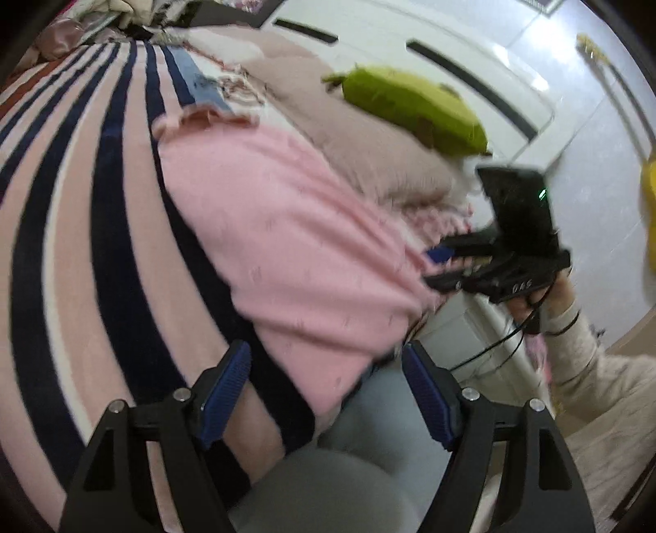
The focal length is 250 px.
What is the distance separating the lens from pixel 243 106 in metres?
0.37

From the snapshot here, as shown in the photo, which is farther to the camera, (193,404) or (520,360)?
(520,360)

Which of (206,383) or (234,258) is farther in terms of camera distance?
(234,258)

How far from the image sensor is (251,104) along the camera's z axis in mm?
395

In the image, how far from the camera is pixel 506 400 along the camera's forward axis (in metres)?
0.46

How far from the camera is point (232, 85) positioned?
42.6cm

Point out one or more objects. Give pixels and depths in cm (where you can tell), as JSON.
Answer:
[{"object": "small pink garment", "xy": [279, 229]}, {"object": "white headboard", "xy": [451, 61]}, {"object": "striped blanket", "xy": [74, 229]}, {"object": "green plush toy", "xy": [410, 110], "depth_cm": 40.8}]

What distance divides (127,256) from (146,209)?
44 millimetres

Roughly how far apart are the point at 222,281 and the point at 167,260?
0.04 metres

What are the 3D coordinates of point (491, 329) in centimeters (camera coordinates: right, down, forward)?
(35.9, 11.3, 45.7)

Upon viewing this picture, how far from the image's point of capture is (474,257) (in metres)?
0.23

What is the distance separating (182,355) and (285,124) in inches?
17.04

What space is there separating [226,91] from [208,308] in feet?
1.65

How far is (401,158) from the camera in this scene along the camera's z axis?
36.6cm

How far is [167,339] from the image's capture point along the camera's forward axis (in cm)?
10.8

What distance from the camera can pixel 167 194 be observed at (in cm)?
15.7

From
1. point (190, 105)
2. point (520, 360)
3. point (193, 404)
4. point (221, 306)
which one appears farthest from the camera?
point (520, 360)

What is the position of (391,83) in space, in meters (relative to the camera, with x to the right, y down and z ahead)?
(0.133, -0.400, 0.392)
